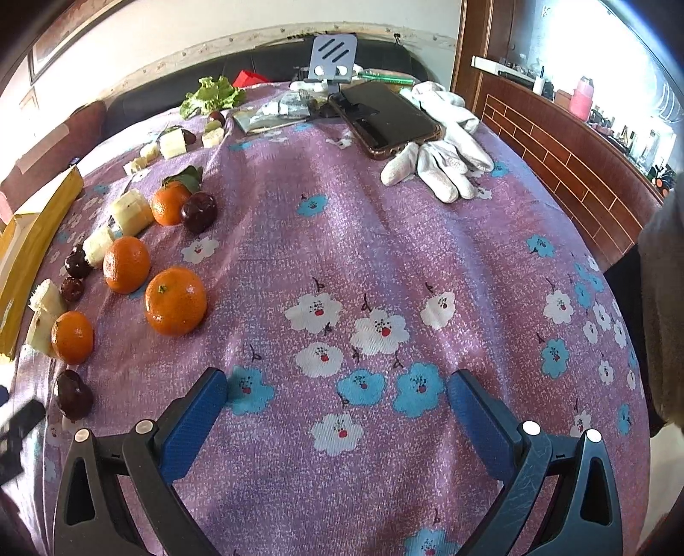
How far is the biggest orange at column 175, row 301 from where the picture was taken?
4.2 inches
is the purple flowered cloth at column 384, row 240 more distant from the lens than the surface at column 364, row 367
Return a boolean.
true
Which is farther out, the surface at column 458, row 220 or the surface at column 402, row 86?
the surface at column 402, row 86
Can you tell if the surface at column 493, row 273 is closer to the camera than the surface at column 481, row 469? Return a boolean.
false
